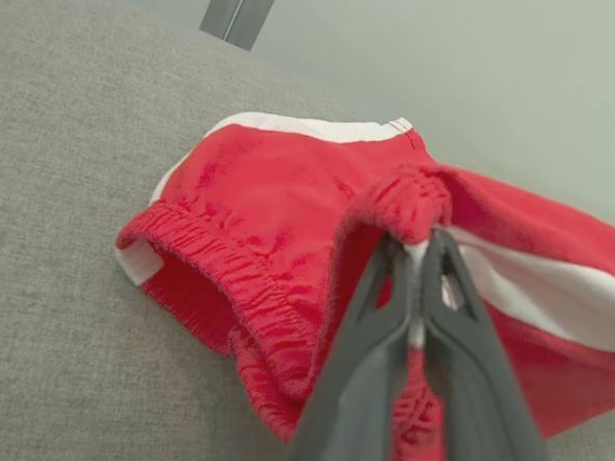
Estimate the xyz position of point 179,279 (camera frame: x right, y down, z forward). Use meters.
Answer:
(-0.050, 0.019, 0.217)

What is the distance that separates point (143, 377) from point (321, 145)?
0.178m

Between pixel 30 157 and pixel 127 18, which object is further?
pixel 127 18

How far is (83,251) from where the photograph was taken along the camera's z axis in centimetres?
21.7

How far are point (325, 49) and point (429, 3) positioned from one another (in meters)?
0.167

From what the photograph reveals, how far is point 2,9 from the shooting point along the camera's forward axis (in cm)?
31.1

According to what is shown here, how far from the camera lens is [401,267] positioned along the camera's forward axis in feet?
0.296

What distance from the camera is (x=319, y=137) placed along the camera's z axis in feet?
1.123

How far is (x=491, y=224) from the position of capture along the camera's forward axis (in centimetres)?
10.7

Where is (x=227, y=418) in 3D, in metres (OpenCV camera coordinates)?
(-0.028, 0.069, 0.196)

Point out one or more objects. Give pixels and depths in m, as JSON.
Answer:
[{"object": "shorts", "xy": [274, 212], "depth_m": 0.235}]

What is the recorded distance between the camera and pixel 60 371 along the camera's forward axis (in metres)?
0.183

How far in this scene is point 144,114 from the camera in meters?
0.297

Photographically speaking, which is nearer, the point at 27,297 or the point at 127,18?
the point at 27,297

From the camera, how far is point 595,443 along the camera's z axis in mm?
276

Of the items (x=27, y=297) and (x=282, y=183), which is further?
(x=282, y=183)

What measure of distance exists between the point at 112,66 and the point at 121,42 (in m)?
0.041

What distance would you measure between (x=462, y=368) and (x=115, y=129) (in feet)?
0.812
